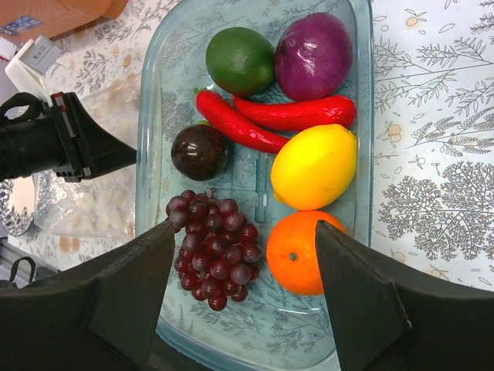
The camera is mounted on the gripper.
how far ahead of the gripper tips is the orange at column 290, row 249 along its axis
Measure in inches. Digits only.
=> 1.6
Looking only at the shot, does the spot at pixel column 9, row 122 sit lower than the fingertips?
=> no
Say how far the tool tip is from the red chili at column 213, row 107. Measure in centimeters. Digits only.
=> 21.7
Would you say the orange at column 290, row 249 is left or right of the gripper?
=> right
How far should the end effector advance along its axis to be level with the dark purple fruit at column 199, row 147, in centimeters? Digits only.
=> 15.9
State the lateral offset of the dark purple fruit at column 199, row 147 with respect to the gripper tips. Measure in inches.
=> left by 2.0
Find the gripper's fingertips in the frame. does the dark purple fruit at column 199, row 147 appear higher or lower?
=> higher
